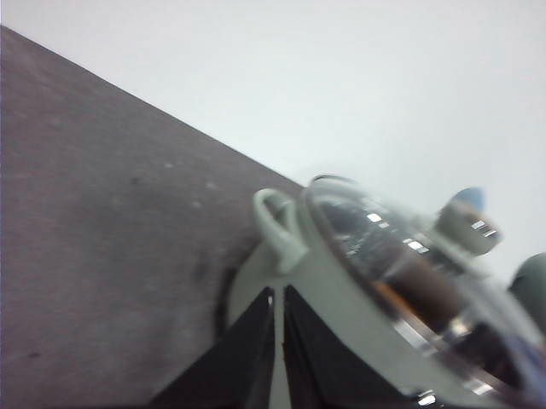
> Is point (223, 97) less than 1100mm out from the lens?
yes
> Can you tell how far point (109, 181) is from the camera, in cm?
about 42.9cm
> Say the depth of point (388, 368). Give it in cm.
about 22.0cm
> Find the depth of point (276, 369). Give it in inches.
about 10.1in
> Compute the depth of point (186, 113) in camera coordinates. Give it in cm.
about 71.0cm
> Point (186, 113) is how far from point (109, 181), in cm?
about 31.5cm
